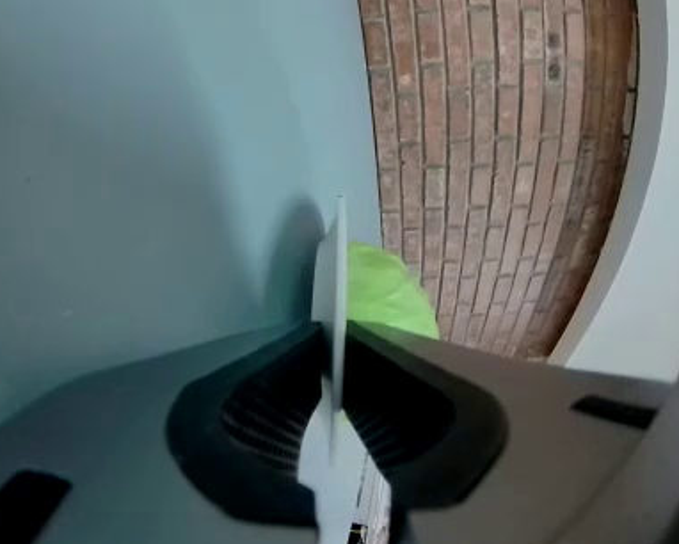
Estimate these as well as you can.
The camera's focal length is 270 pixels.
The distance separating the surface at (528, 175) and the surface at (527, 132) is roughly 11.0 centimetres.
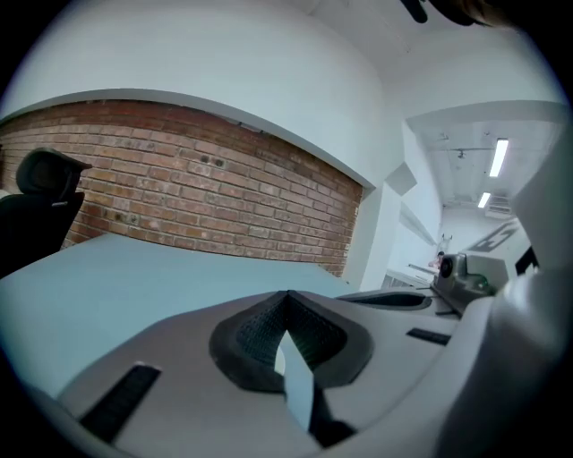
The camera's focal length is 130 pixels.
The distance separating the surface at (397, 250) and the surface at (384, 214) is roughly 113.0 centimetres.
